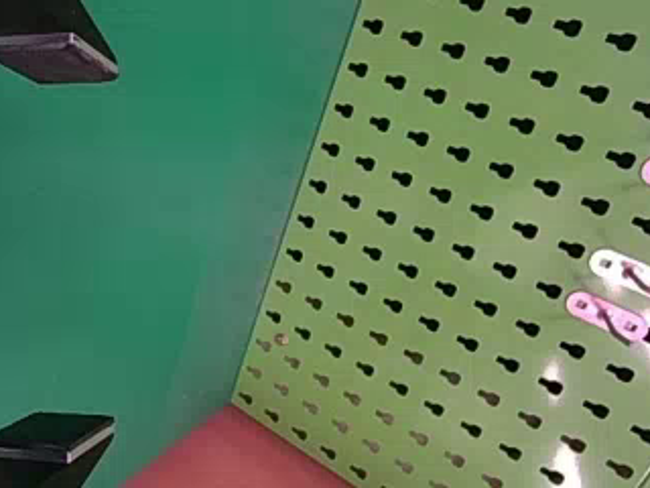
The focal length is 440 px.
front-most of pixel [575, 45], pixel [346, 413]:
Pixel [575, 45].
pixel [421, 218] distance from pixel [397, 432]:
0.307 m.
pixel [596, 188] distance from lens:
0.467 m.
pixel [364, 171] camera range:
0.577 m.
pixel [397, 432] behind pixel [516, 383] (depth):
0.082 m.
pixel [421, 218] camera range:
0.556 m.
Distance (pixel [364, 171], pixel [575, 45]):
0.270 m.
